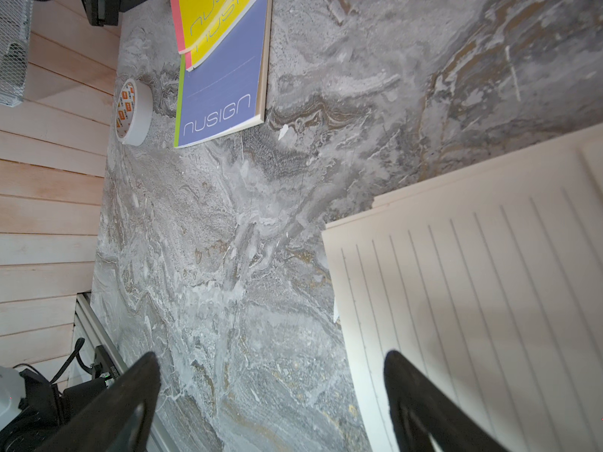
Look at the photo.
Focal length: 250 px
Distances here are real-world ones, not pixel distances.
What is the distance between point column 338, row 124 and point column 396, row 234, measured point to point? Tell me briefly.
Answer: About 9.1 centimeters.
If you stretched a string from point column 64, row 237 straight to point column 32, row 328, how long would it be? Tell me briefly.
Answer: That's roughly 19.8 centimeters.
Is point column 27, row 204 more distant from the camera than 100 centimeters? (yes/no)
Answer: No
Depth of point column 32, row 328 from the viewer? Tell me briefly.
Answer: 49.2 centimeters or so.
